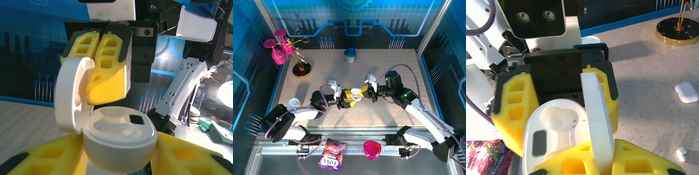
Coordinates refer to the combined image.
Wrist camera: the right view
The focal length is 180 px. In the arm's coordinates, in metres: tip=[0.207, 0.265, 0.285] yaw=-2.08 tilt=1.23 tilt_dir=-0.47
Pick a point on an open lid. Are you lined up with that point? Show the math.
Open lid: at (596, 118)
Where the gripper would land if lowered vertically: (606, 150)
Offset right in the picture ≈ -0.003 m
Offset up in the picture ≈ 0.005 m
Picture right, in the arm's axes = (cos(yaw), sin(yaw)) = (cos(-2.08), sin(-2.08)) = (-0.487, -0.873)
Picture up, in the arm's axes = (-sin(yaw), cos(yaw)) = (0.873, -0.487)
Move = offset right · picture right + offset up · picture up = -0.003 · (-0.487, -0.873) + 0.005 · (0.873, -0.487) = (0.006, 0.000) m
Goal = tip + move = (0.207, 0.265) + (0.006, 0.000) = (0.213, 0.265) m
Distance to move = √(0.006² + 0.000²) = 0.006 m
Lined up (within 0.02 m)? 0.006 < 0.02, so yes
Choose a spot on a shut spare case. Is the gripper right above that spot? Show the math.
Shut spare case: at (686, 92)
Where the gripper would land if lowered vertically: (606, 150)
Offset right in the picture ≈ 0.170 m
Offset up in the picture ≈ 0.241 m
Picture right, in the arm's axes = (cos(yaw), sin(yaw)) = (cos(-2.08), sin(-2.08)) = (-0.487, -0.873)
Picture up, in the arm's axes = (-sin(yaw), cos(yaw)) = (0.873, -0.487)
Move = offset right · picture right + offset up · picture up = 0.170 · (-0.487, -0.873) + 0.241 · (0.873, -0.487) = (0.128, -0.266) m
Goal = tip + move = (0.207, 0.265) + (0.128, -0.266) = (0.335, -0.001) m
Distance to move = √(0.128² + (-0.266)²) = 0.295 m
Lined up (within 0.02 m)? 0.295 ≥ 0.02, so no
